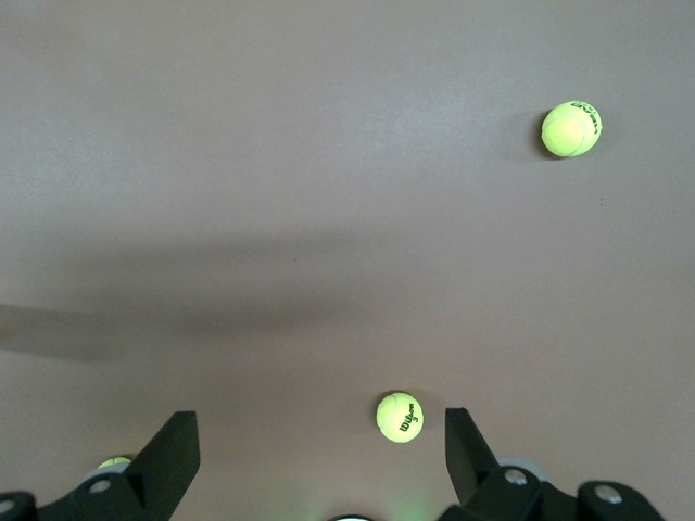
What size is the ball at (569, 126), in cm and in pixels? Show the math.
Actual size ~ 6.5 cm
Endpoints: (559, 105), (583, 152)
Size in pixels = sqrt((583 - 559)**2 + (152 - 105)**2) = 53 px
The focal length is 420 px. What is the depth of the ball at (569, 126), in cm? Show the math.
Distance = focal length * actual size / size in pixels = 420 * 6.5 / 53 = 51.5 cm
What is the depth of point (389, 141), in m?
0.567
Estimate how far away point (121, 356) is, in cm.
64.9
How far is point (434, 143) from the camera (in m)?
0.565
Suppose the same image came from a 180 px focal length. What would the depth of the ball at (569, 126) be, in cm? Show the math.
Distance = focal length * actual size / size in pixels = 180 * 6.5 / 53 = 22.1 cm
